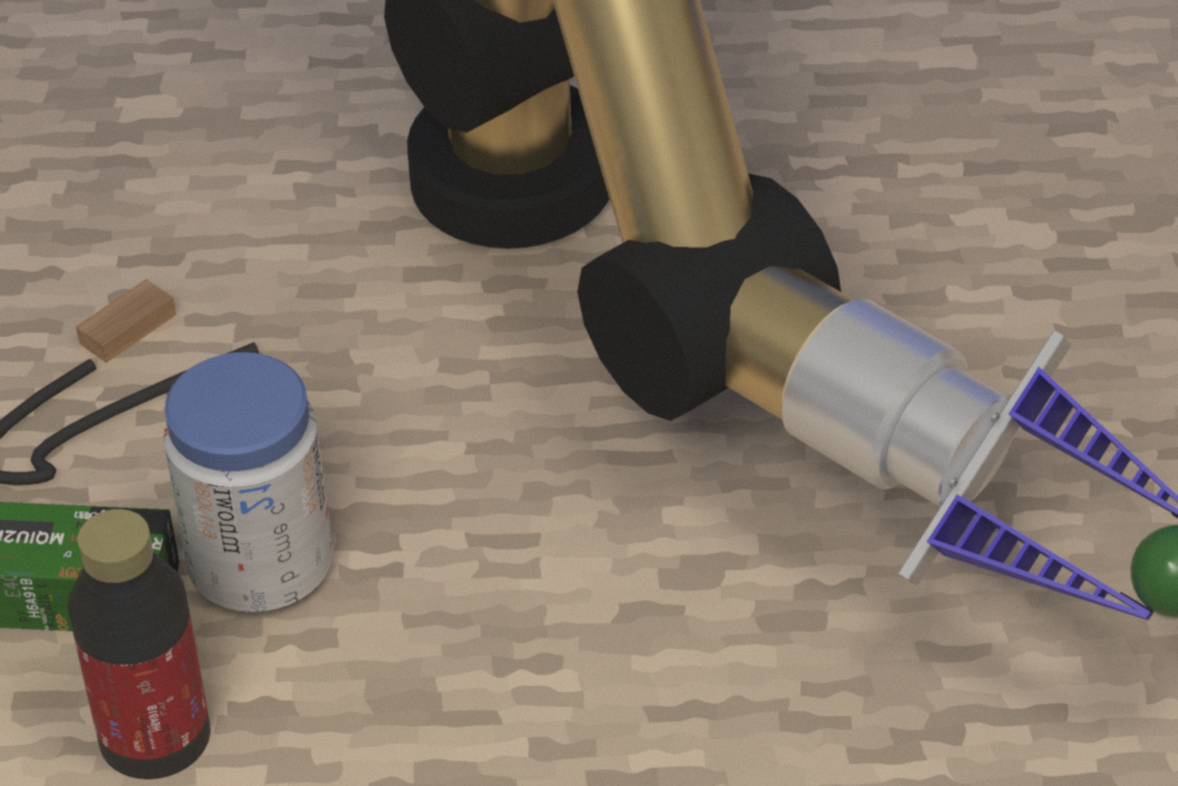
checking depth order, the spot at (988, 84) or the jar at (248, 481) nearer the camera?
jar at (248, 481)
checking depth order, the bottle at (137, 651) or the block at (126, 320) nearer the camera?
bottle
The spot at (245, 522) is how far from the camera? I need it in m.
1.35
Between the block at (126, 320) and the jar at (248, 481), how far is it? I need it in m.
0.22
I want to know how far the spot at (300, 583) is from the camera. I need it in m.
1.40
